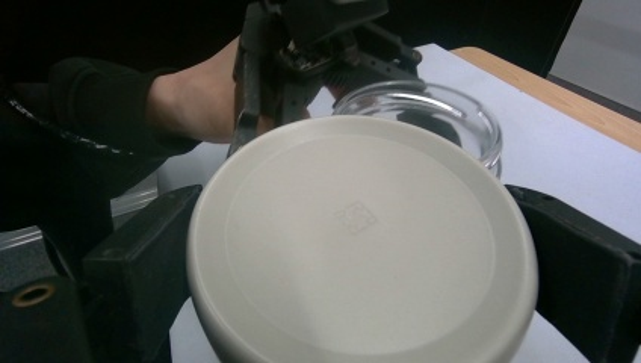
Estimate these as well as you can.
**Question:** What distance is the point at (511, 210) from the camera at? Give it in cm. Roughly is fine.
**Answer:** It's roughly 8 cm from the lens.

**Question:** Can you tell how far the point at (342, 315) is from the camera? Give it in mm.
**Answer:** It's about 63 mm away.

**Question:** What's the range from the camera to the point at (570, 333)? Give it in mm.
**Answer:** 70 mm.

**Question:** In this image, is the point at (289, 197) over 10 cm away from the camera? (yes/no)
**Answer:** no

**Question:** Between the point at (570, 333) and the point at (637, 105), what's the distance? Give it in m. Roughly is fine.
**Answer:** Somewhere around 1.96 m.

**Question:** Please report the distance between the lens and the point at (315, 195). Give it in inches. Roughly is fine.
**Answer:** Depth: 3 in.

